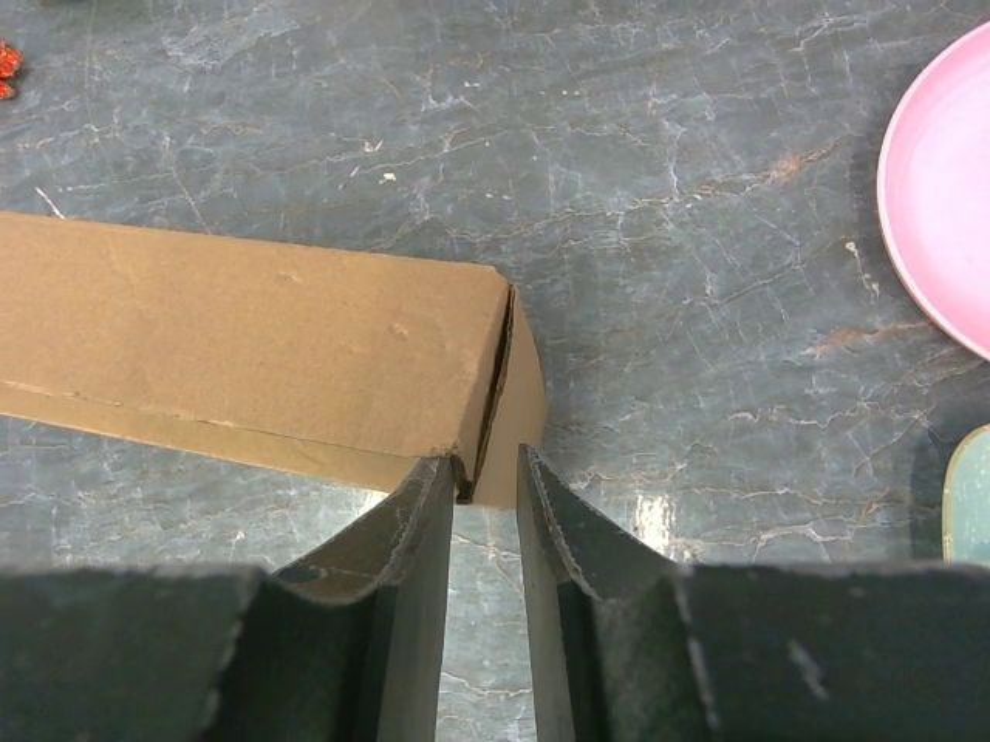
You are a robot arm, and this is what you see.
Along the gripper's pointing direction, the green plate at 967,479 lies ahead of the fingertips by six centimetres.
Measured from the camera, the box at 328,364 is sixteen centimetres away.
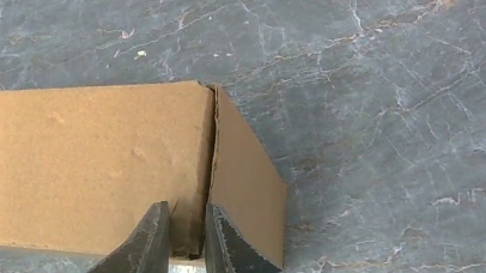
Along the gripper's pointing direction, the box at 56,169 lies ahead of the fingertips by two centimetres.
